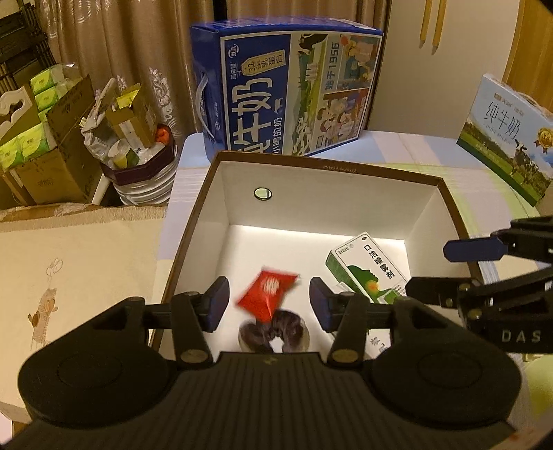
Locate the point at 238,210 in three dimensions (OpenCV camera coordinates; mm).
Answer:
(-37, -10, 301)

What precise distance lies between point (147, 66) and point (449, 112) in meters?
1.374

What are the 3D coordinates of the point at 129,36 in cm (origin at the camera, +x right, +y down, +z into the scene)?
(-72.0, -93.3, 92.0)

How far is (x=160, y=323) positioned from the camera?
0.285ft

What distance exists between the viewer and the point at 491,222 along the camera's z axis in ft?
1.115

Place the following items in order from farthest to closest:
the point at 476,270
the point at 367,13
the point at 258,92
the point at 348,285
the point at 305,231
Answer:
the point at 367,13 → the point at 305,231 → the point at 258,92 → the point at 348,285 → the point at 476,270

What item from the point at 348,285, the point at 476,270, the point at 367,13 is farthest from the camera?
the point at 367,13

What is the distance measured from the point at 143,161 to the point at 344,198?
2.420 ft

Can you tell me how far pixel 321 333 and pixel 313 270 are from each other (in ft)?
0.243

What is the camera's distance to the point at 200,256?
8.59 inches

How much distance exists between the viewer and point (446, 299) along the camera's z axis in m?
0.118

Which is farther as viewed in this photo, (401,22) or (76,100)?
(401,22)

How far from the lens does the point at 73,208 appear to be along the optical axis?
0.705 metres

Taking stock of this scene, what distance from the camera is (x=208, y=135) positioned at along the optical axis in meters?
0.358

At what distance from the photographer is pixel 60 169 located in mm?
631

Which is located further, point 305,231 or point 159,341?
point 305,231

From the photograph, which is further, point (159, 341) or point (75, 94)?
point (75, 94)

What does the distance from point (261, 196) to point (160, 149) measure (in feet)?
2.267

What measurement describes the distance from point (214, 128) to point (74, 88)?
798 mm

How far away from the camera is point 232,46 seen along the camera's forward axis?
0.728 feet

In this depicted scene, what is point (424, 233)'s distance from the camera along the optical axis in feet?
0.861

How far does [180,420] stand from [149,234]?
68.2cm

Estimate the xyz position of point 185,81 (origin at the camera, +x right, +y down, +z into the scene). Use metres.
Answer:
(-0.446, -0.722, 1.160)
